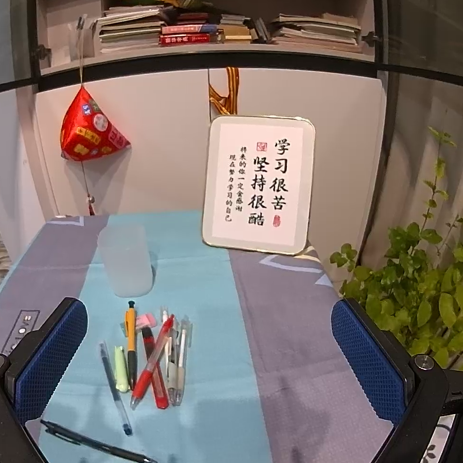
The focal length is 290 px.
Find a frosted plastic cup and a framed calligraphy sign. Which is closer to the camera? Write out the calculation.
Frosted plastic cup: at (126, 259), depth ≈ 38.9 cm
Framed calligraphy sign: at (260, 185), depth ≈ 50.4 cm
Compare the depths: 38.9 < 50.4
Answer: frosted plastic cup
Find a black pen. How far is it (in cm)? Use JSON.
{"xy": [99, 445], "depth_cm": 21.4}
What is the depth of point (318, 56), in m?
0.692
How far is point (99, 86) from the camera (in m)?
0.701
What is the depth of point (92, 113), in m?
0.662
